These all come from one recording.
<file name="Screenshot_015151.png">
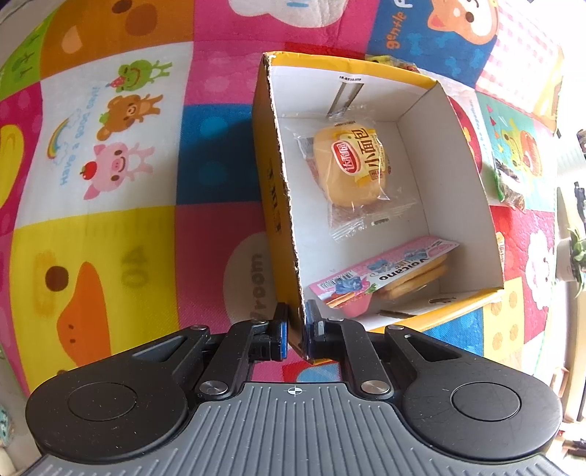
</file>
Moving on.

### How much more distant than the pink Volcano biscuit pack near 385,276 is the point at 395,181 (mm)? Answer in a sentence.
In this image, the point at 395,181 is behind the pink Volcano biscuit pack near 385,276 by roughly 47 millimetres.

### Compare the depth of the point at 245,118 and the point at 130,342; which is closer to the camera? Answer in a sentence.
Weighing the point at 245,118 against the point at 130,342 for camera distance, the nearer is the point at 130,342.

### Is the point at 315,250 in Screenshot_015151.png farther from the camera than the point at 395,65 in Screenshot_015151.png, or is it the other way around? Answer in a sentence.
Between the point at 315,250 in Screenshot_015151.png and the point at 395,65 in Screenshot_015151.png, the more distant from the lens is the point at 395,65 in Screenshot_015151.png.

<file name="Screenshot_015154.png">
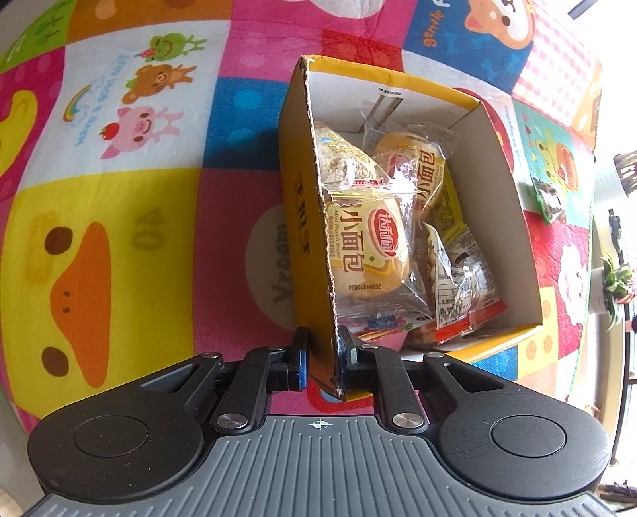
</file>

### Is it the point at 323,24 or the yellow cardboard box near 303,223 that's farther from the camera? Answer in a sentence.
Out of the point at 323,24 and the yellow cardboard box near 303,223, the one further from the camera is the point at 323,24.

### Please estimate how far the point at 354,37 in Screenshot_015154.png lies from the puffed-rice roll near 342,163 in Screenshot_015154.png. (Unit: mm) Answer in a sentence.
Taking depth into account, the point at 354,37 in Screenshot_015154.png and the puffed-rice roll near 342,163 in Screenshot_015154.png are 217 millimetres apart.

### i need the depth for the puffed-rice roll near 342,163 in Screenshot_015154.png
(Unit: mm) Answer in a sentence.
Looking through the camera, the puffed-rice roll near 342,163 in Screenshot_015154.png is about 163 millimetres away.

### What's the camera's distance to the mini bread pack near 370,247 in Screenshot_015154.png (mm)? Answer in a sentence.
The z-distance from the camera to the mini bread pack near 370,247 in Screenshot_015154.png is 159 millimetres.

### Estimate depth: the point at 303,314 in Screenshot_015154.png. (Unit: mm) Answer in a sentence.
The depth of the point at 303,314 in Screenshot_015154.png is 152 millimetres.

